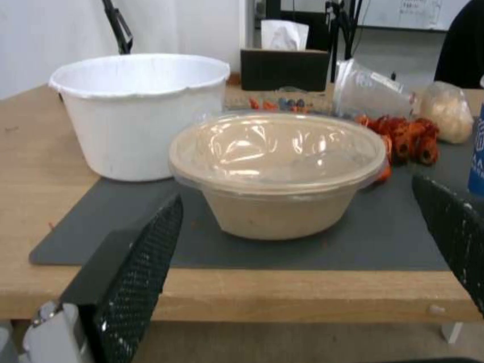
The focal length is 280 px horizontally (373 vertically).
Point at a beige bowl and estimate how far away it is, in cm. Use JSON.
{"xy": [256, 197], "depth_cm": 20.1}
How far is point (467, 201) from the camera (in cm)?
8.9
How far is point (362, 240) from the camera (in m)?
0.273
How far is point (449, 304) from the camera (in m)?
0.221
